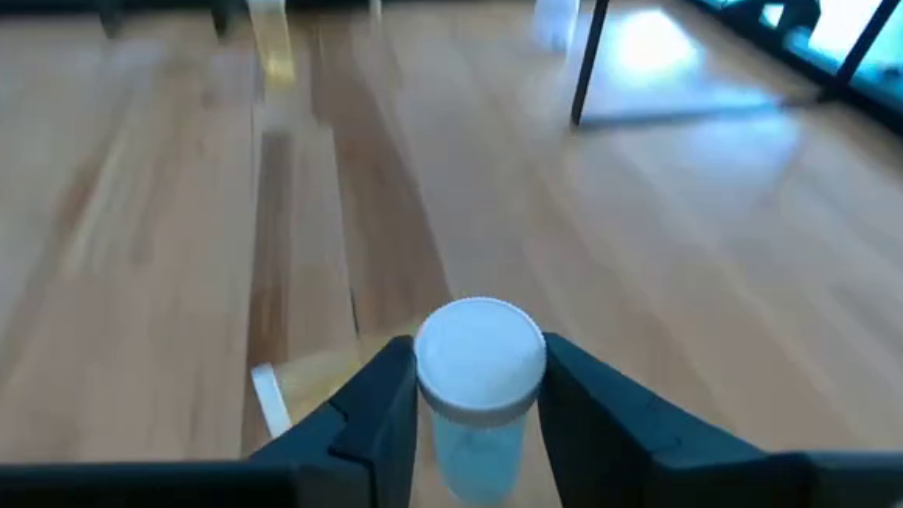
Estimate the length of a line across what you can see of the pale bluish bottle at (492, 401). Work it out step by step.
Real size ≈ 1.9 cm
Endpoints: (428, 401), (533, 401)
Size in the image = 533 − 428 = 105 px
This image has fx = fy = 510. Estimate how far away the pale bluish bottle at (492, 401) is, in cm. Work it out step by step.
Distance = focal length × real size ÷ size in the image = 510 × 1.9 ÷ 105 = 9.2 cm
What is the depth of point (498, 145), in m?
0.309
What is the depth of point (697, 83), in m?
0.377
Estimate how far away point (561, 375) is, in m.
0.086
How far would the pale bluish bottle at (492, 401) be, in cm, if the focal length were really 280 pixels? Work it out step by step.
Distance = focal length × real size ÷ size in the image = 280 × 1.9 ÷ 105 = 5.1 cm
